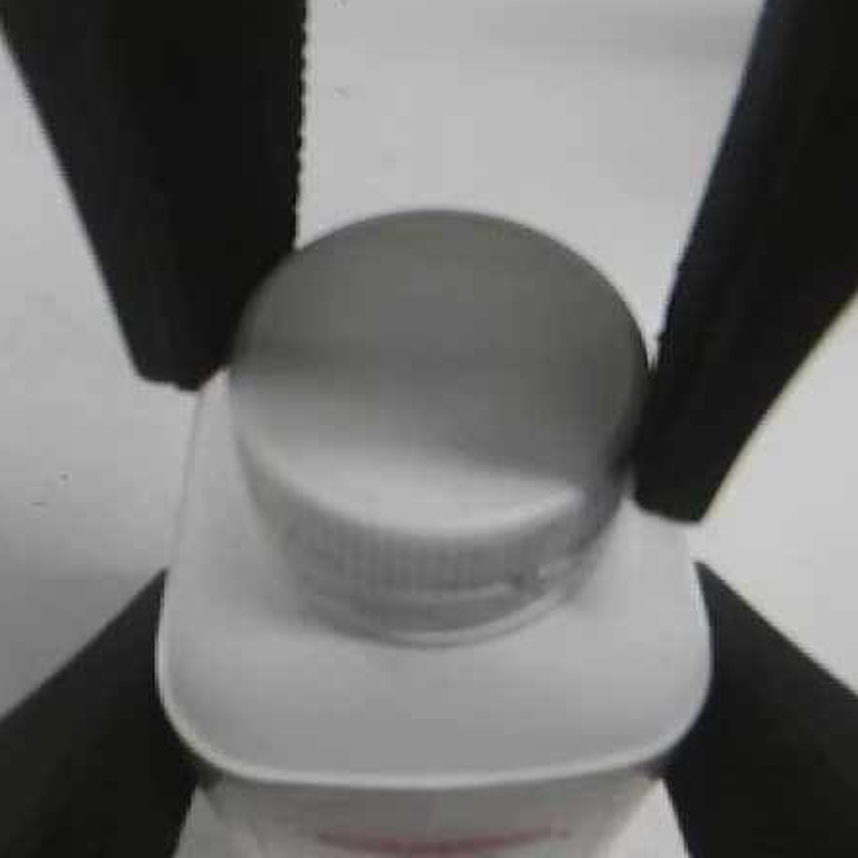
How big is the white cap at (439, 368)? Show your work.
True size ≈ 4.0 cm
Opposite edges: (381, 632), (473, 215)
Apparent size = √((473 - 381)² + (632 - 215)²) = 427 px
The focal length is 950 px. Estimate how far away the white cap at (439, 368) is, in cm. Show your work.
Depth = focal length · true size / apparent size = 950 · 4.0 / 427 = 8.9 cm
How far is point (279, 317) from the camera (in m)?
0.09
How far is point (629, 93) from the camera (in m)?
0.28
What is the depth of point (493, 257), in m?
0.09
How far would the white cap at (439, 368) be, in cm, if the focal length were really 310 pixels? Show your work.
Depth = focal length · true size / apparent size = 310 · 4.0 / 427 = 2.9 cm
